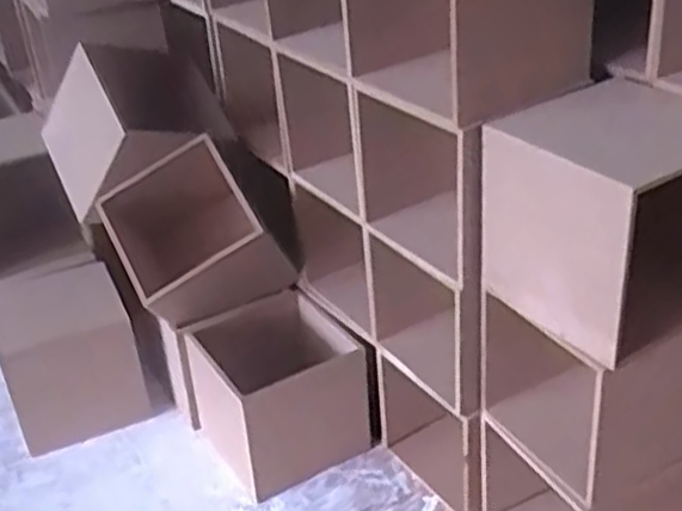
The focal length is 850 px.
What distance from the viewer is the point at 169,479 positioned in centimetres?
71.5

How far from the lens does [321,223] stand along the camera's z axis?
0.724 m

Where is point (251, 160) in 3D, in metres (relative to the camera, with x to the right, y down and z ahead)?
(-0.079, -0.084, 0.760)

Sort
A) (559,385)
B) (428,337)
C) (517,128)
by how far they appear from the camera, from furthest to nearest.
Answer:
(428,337)
(559,385)
(517,128)

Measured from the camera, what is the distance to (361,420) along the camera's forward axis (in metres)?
0.712

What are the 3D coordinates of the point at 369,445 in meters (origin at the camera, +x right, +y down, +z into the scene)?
(0.025, 0.163, 0.728)

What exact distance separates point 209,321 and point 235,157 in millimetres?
145

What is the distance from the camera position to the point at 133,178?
28.58 inches

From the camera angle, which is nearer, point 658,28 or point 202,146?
point 658,28

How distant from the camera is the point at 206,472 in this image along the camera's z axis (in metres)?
0.718

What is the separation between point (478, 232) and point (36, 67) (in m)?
0.565

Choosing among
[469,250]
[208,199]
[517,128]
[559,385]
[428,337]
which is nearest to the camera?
[517,128]

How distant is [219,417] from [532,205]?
412 millimetres

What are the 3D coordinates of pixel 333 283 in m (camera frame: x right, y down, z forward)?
(-0.006, 0.025, 0.754)

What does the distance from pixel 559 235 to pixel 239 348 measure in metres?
0.378

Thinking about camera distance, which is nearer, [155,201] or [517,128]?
[517,128]

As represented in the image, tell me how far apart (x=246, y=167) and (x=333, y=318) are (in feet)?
0.510

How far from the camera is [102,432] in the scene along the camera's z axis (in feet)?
2.528

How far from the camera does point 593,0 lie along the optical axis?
507 mm

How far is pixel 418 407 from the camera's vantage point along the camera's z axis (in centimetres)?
72.6

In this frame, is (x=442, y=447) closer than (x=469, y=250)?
No

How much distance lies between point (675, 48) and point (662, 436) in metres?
0.237

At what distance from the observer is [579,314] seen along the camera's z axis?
464 mm
